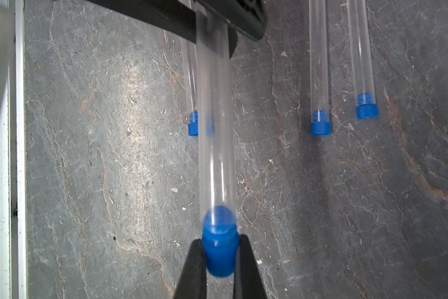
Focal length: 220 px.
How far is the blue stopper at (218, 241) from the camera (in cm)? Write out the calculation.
Physical size ≈ 1.5 cm
Endpoints: (201, 241), (238, 241)
Apparent size = 238 - 201 = 37 px
Distance = focal length · physical size / apparent size = 220 · 1.5 / 37 = 8.9 cm
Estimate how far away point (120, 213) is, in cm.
22.0
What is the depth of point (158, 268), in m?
0.213
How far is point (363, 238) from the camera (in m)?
0.198
